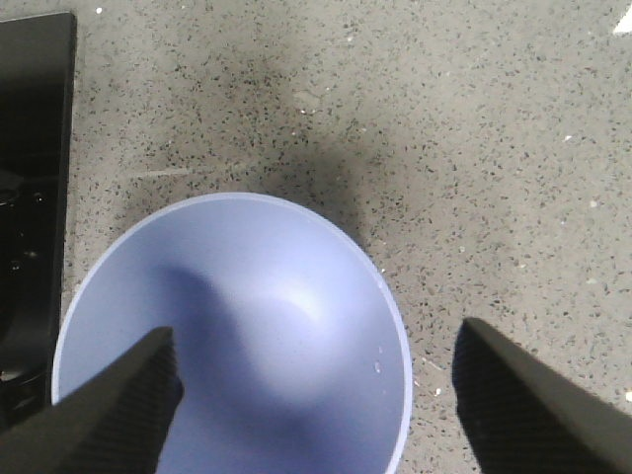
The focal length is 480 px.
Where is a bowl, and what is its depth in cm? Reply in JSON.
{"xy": [294, 370], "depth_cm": 24.9}
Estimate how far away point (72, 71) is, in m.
0.317
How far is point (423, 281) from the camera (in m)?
0.258
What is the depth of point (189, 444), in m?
0.225
